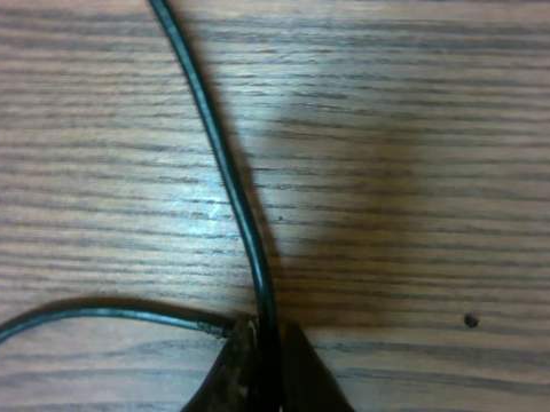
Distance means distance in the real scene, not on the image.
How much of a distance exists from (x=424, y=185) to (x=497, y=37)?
0.042 m

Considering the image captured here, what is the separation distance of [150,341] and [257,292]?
0.037m

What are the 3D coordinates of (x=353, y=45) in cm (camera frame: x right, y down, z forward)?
(2.1, -4.2, 9.7)

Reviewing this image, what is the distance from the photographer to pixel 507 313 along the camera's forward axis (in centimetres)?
10.2

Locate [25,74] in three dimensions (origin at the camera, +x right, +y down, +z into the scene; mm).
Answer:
(-70, -37, 104)

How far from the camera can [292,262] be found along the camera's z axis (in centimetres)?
10.5

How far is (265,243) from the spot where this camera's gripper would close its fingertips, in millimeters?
26

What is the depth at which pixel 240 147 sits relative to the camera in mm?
102

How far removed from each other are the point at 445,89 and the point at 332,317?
0.069 metres

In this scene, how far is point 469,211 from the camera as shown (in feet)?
0.327

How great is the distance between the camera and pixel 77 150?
0.348 ft

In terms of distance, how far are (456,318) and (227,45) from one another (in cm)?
9.8

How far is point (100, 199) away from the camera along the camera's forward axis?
107 millimetres

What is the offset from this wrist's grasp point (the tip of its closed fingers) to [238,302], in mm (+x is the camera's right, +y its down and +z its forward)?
(-11, -6, 13)

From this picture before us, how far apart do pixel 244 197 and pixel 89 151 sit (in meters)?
0.046

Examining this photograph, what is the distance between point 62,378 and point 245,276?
6.7 cm

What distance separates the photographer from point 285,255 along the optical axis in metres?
0.105

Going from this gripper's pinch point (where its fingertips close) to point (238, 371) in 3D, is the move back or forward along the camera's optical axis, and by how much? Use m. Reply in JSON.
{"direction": "back", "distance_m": 0.029}

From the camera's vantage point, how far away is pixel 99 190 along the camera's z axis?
107mm

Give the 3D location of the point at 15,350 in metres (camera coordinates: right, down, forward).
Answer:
(-0.081, 0.045, 0.116)

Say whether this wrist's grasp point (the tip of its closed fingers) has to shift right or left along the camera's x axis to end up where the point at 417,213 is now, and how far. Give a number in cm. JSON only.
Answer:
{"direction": "right", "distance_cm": 3.8}

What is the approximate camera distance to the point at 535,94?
0.095 meters
